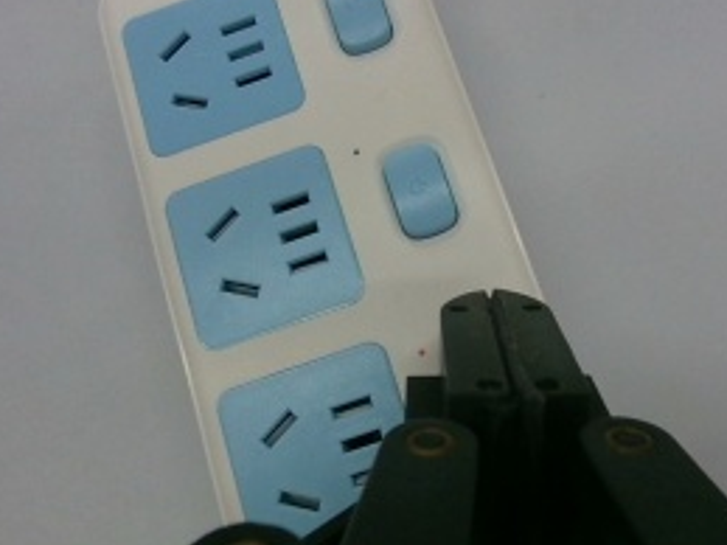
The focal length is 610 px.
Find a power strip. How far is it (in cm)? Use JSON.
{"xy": [329, 223], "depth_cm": 12.1}
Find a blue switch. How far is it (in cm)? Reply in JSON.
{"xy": [414, 169], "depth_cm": 12.0}
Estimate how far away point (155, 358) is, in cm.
14.9
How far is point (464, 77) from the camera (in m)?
0.16
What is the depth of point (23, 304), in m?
0.15
